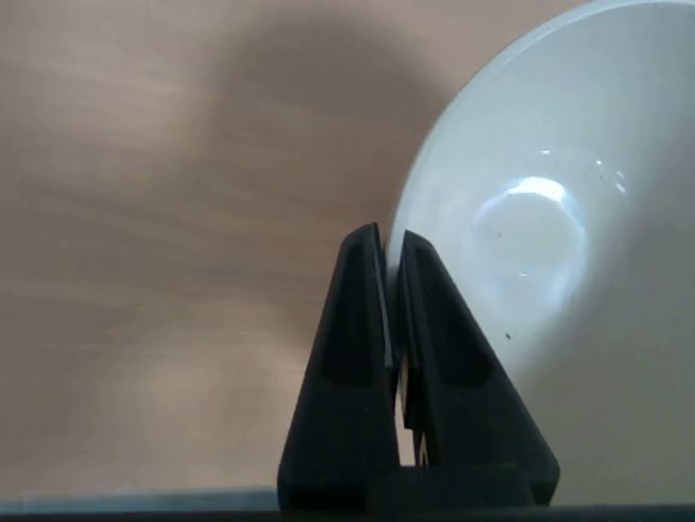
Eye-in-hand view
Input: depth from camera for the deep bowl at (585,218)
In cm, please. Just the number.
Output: 16.7
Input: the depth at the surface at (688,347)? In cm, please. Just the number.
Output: 15.3
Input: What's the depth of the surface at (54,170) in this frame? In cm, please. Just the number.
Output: 16.4
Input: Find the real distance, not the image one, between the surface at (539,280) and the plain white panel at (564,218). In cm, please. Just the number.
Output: Not visible.
